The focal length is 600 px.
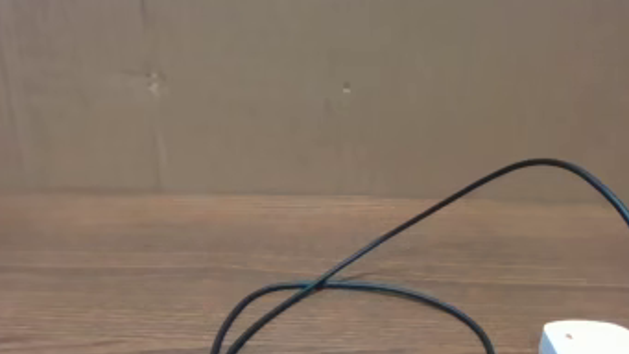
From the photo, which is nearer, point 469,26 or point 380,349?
point 380,349

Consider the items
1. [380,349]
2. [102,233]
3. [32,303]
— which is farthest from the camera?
[102,233]

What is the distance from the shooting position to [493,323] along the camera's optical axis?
42.7cm

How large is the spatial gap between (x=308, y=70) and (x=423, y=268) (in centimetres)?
22.7

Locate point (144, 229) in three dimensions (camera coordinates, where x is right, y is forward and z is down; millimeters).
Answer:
(-159, 560, 50)

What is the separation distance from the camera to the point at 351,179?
0.636 meters

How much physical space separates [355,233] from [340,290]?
0.102 meters

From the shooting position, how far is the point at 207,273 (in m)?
0.489

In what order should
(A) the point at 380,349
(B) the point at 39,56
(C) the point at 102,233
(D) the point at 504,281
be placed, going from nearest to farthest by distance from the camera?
1. (A) the point at 380,349
2. (D) the point at 504,281
3. (C) the point at 102,233
4. (B) the point at 39,56

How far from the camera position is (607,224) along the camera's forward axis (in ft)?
1.909

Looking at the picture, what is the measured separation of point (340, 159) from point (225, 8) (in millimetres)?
186

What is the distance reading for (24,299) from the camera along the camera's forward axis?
1.482ft

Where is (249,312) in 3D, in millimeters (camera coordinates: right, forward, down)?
(-47, 437, 100)

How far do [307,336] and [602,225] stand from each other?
33.6 cm

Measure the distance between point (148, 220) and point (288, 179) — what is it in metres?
0.151

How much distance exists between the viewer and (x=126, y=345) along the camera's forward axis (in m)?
0.399

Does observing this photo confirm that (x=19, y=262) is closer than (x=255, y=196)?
Yes

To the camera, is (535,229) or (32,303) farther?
(535,229)

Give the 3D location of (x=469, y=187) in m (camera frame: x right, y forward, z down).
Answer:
(0.160, 0.618, 0.011)

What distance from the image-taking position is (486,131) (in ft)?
2.013

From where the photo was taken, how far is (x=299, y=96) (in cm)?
60.8

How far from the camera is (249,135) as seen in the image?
623mm

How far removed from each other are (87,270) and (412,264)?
10.68 inches
